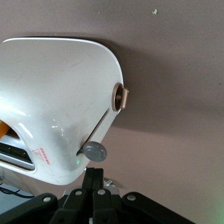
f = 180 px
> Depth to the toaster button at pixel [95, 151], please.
roughly 6.6 in
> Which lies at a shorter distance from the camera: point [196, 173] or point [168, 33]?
point [168, 33]
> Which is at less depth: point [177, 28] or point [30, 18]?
point [177, 28]
